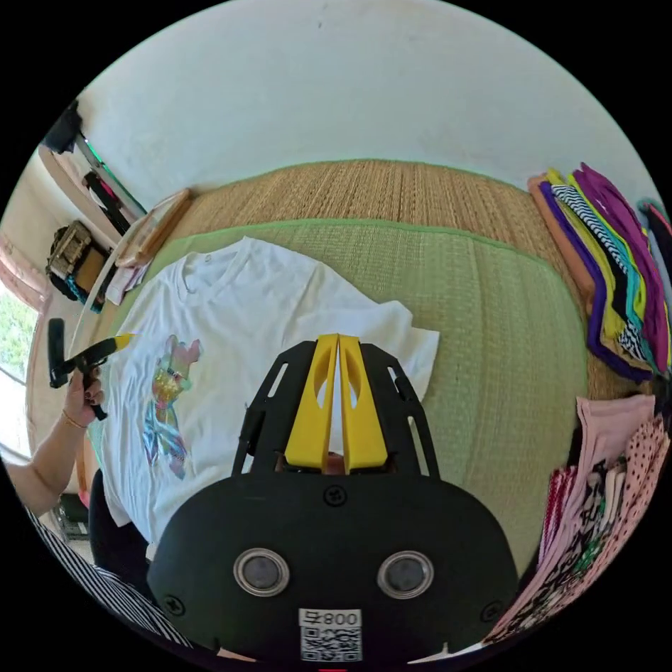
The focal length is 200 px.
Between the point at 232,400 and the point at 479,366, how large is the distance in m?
0.31

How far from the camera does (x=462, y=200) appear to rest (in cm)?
29.4

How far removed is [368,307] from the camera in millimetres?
246

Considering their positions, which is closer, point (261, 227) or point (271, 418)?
point (271, 418)

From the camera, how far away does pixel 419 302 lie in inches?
9.36

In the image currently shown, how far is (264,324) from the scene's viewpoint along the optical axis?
0.883ft

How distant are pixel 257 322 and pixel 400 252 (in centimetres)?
23.3

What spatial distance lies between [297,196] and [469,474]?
56.3 centimetres

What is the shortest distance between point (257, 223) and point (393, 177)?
0.32m

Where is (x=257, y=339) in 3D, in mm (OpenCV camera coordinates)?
(-109, 5, 263)

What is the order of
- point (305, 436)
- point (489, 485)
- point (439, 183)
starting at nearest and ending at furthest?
point (305, 436) < point (489, 485) < point (439, 183)

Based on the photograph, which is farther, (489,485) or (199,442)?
(199,442)

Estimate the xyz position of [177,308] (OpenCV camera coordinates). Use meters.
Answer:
(-0.326, -0.059, 0.333)

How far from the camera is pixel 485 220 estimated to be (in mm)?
269

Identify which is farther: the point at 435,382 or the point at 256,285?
the point at 256,285

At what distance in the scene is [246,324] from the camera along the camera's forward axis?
27.8 centimetres

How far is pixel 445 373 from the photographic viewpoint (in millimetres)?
200

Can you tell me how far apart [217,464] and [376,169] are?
64.2cm

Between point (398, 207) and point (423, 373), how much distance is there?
29.7cm

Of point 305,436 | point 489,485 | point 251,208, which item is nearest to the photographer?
point 305,436

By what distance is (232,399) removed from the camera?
9.46 inches

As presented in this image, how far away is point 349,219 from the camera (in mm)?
315

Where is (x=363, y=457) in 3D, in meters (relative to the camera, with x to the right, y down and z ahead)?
(0.009, 0.040, 0.058)
